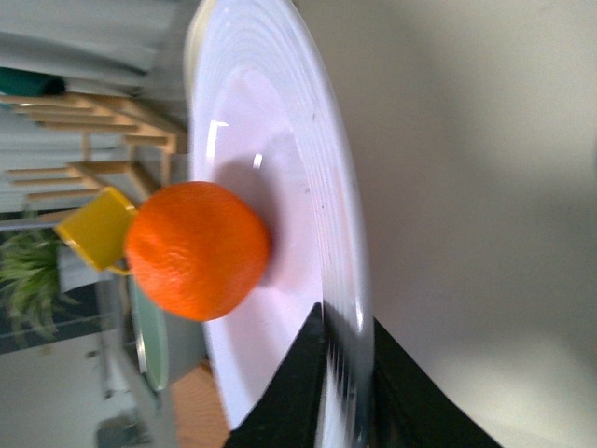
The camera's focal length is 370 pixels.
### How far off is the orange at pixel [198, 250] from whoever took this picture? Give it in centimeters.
about 15.5cm

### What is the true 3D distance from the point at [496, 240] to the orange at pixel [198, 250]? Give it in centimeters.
about 11.0cm

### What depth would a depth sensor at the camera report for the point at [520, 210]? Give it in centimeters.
about 9.7cm

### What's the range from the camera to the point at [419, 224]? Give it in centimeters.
about 12.3cm

